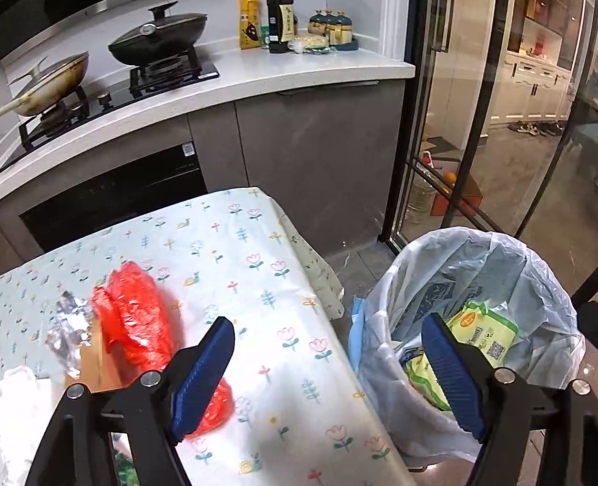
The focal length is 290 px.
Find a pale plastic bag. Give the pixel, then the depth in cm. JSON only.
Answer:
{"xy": [544, 277], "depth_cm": 25.7}

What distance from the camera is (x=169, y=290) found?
0.964 feet

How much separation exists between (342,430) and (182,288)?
211mm

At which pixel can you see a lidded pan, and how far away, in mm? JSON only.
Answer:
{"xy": [158, 33], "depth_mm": 554}

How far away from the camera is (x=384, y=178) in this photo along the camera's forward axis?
100.5cm

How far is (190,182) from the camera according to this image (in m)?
0.74

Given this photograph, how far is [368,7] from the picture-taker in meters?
0.73

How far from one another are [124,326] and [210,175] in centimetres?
60.9

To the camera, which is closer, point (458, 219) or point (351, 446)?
point (351, 446)

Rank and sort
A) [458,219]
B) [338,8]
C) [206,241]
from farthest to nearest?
[338,8], [458,219], [206,241]

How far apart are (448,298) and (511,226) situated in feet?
1.35

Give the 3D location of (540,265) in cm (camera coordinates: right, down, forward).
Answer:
(28.6, 2.9, 26.3)

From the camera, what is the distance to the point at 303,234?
1051 millimetres

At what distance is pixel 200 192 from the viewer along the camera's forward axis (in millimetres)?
773

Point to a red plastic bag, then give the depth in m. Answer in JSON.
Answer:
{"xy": [135, 319], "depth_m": 0.209}

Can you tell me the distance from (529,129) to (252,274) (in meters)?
0.68

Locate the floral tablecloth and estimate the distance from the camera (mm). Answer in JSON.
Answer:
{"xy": [239, 253], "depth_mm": 324}

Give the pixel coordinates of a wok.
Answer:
[49, 81]

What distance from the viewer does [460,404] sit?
69mm

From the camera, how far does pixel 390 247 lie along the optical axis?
1252 mm

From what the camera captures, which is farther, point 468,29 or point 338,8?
point 338,8

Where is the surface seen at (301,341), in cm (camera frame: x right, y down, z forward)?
(0.1, 8.6, 24.7)

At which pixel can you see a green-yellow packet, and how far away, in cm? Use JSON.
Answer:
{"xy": [482, 331], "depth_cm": 31.6}
